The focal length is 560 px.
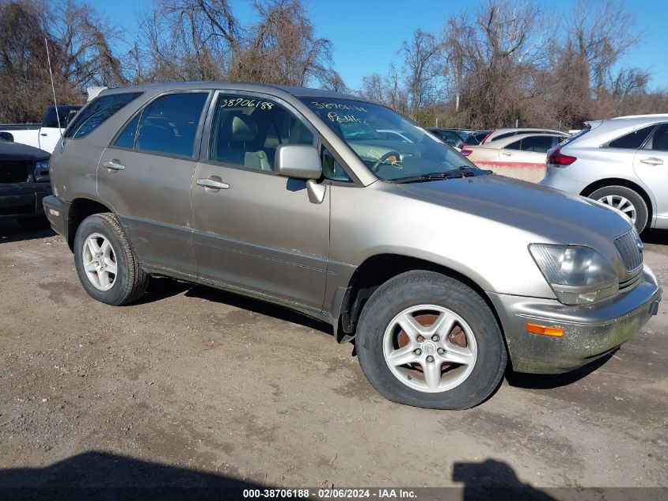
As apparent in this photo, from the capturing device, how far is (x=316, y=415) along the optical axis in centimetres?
316

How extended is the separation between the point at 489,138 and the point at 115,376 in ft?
35.5

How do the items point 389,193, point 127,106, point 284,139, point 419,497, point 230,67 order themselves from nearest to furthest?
point 419,497 < point 389,193 < point 284,139 < point 127,106 < point 230,67

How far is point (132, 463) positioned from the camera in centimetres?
270

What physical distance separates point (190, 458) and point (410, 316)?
1.37m

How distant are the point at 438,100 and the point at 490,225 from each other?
35.6 meters

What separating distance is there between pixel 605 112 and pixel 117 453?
134 ft

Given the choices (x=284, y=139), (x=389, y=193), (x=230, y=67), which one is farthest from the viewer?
(x=230, y=67)

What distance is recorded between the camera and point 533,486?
2575 millimetres

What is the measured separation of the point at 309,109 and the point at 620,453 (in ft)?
8.65

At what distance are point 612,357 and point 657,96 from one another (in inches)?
2135

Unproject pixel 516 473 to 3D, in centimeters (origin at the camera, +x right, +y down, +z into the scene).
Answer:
(87, 106, 266)

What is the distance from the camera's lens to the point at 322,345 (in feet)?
13.4

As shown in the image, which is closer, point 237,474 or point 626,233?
point 237,474

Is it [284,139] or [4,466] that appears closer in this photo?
[4,466]

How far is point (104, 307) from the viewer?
15.7ft

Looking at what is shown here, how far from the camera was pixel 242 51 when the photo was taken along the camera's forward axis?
23.6 m

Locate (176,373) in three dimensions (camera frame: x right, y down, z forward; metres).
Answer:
(-1.02, 0.80, 3.62)

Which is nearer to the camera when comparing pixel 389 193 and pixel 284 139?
pixel 389 193

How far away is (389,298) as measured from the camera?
3.19m

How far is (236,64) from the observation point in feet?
76.4

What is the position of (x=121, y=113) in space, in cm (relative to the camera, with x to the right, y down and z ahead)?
(-172, -111, 455)

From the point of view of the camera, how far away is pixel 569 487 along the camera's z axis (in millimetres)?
2573
